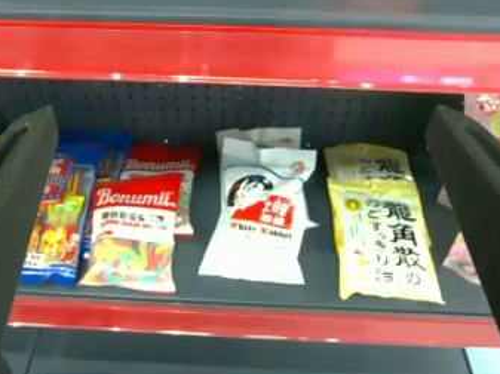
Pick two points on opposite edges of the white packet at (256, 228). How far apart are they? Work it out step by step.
Physical size ≈ 18.7 cm
Edge pixels: (251, 279), (265, 149)
Size in the image = √((265 − 251)² + (279 − 149)²) = 131 px
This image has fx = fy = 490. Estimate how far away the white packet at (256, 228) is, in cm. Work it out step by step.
Distance = focal length × physical size ÷ size in the image = 490 × 18.7 ÷ 131 = 69.9 cm
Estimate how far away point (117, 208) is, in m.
0.684
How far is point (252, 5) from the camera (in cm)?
33.9
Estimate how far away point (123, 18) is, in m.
0.330
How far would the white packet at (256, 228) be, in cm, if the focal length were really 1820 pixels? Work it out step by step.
Distance = focal length × physical size ÷ size in the image = 1820 × 18.7 ÷ 131 = 259.8 cm
